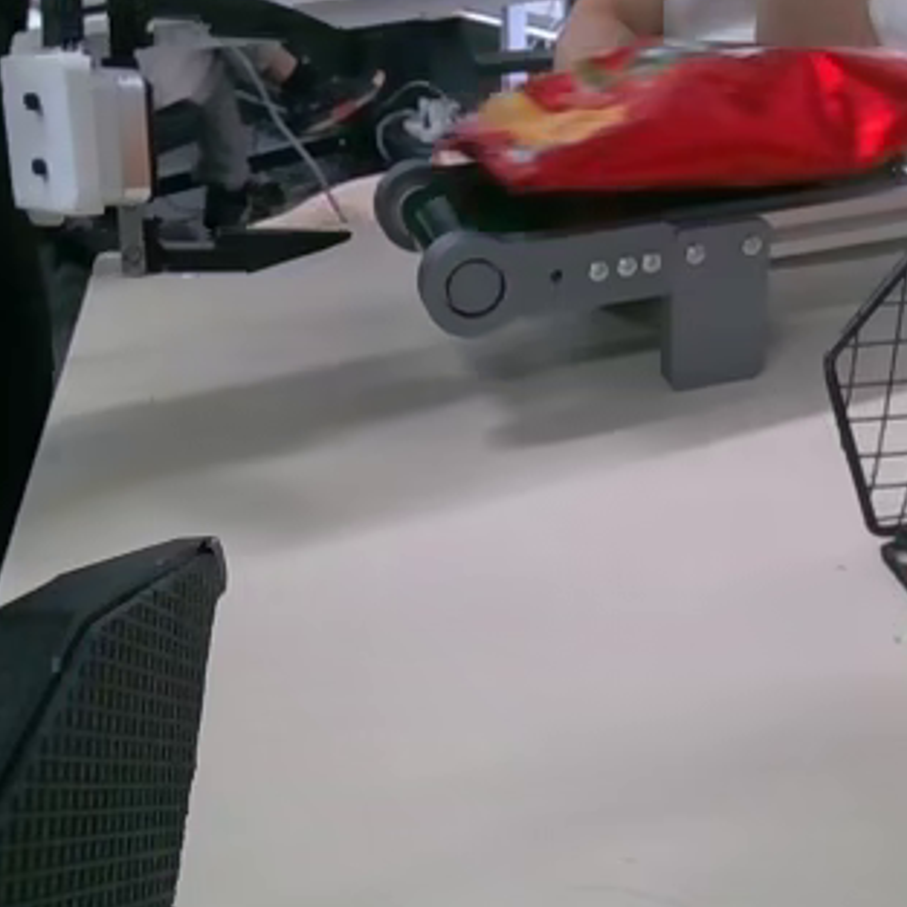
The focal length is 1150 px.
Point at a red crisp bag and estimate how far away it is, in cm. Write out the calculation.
Pixel: (656, 117)
Endpoints: (724, 47), (724, 186)
Apparent span = 186 - 47 = 139 px
Physical span ~ 5.7 cm
Depth = focal length * physical span / apparent span = 1150 * 5.7 / 139 = 47.2 cm
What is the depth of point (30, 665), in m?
0.070
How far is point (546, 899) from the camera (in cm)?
26.2
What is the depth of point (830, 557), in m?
0.368
